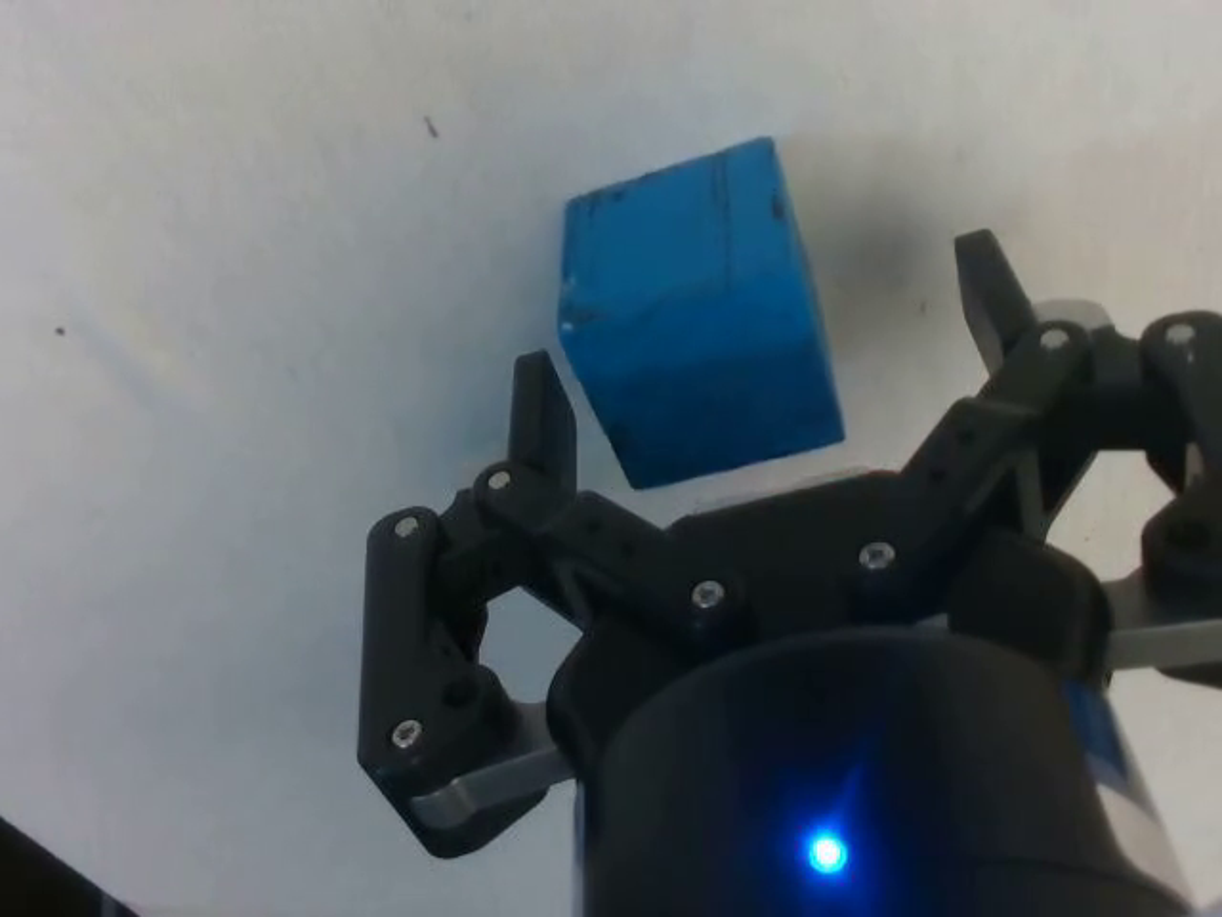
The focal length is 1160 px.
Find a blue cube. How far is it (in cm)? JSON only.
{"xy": [694, 342], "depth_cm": 22.9}
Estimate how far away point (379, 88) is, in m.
0.247
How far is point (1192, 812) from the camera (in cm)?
46.4
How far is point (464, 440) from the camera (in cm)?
31.8
